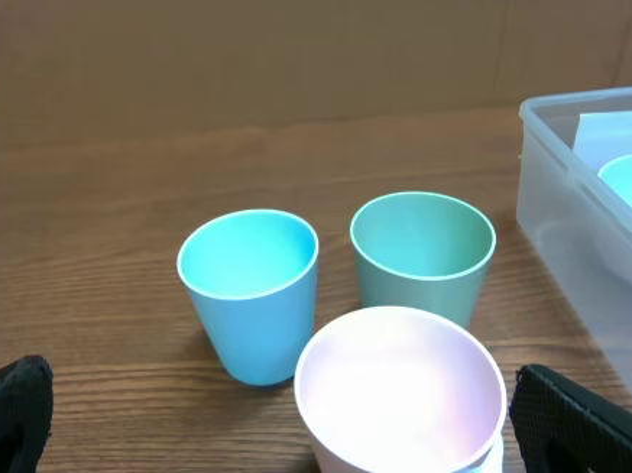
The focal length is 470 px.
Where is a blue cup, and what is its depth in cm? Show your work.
Location: (248, 255)
Endpoints: (248, 210), (248, 384)
Size in the image = 384 - 210 = 174 px
Actual size ≈ 10.1 cm
Distance from the camera = focal length · actual size / size in the image = 470 · 10.1 / 174 = 27.3 cm
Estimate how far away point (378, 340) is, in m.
0.21
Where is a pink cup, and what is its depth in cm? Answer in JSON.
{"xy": [398, 379], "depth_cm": 21.9}
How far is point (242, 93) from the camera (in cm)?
57.7
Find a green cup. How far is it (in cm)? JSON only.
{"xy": [424, 239], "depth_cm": 29.4}
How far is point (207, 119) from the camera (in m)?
0.60
